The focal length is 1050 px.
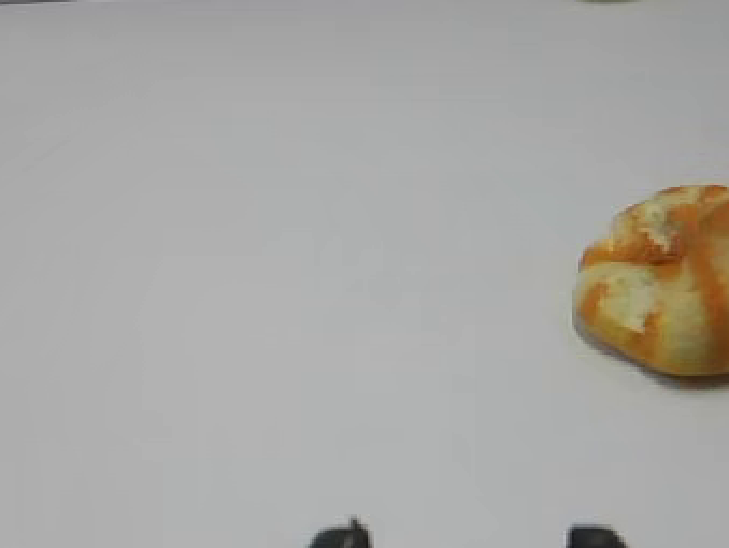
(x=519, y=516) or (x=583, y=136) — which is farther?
(x=583, y=136)

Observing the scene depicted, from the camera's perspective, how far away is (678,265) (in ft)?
1.327

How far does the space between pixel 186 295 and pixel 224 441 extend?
0.087 m

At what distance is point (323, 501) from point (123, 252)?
0.579 ft

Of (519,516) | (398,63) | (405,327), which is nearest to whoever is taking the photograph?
(519,516)

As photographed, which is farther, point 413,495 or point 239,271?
point 239,271

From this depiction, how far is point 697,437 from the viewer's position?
0.393m

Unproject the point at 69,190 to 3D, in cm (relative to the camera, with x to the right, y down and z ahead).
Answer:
(-14.5, -4.1, 54.1)

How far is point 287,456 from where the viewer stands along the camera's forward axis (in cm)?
40.6

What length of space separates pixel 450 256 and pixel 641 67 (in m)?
0.189

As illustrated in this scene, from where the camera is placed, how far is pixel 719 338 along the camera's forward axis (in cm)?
39.3

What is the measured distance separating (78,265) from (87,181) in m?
0.064

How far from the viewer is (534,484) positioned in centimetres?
38.4

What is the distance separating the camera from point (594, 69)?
0.587 meters

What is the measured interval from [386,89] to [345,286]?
0.158 metres

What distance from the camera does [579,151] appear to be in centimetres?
53.0

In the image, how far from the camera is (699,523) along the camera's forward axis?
0.366m

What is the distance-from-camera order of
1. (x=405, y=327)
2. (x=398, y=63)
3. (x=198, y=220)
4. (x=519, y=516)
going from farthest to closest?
(x=398, y=63) → (x=198, y=220) → (x=405, y=327) → (x=519, y=516)

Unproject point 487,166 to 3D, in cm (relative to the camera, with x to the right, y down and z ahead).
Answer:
(6.1, -5.4, 52.7)

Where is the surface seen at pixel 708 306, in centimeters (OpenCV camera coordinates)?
(13.0, 1.2, 39.2)

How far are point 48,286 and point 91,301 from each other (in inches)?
0.97

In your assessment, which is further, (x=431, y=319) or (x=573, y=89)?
(x=573, y=89)

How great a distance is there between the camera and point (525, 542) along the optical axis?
14.40 inches
